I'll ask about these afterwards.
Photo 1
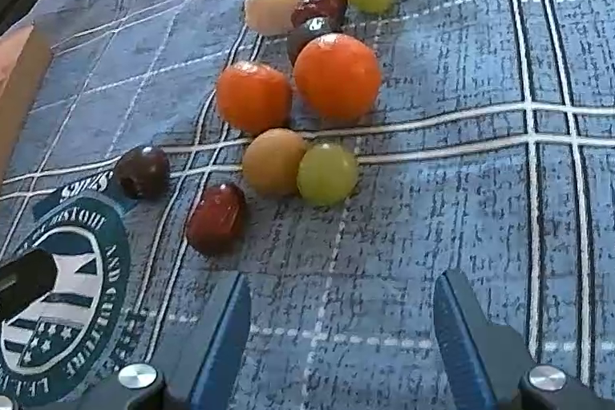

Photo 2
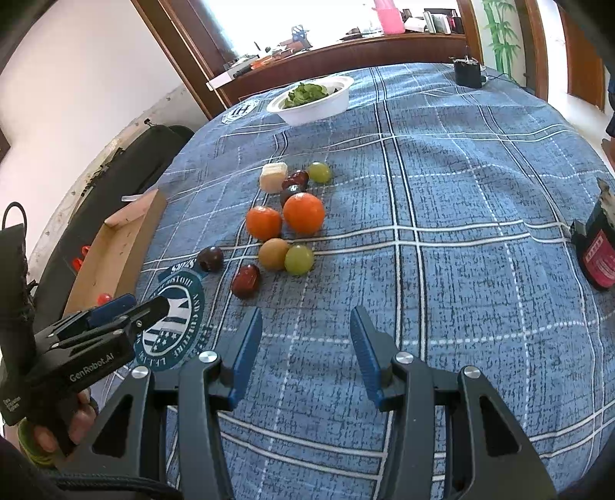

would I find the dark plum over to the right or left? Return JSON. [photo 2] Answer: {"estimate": "left"}
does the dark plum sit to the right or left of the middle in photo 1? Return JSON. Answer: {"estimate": "left"}
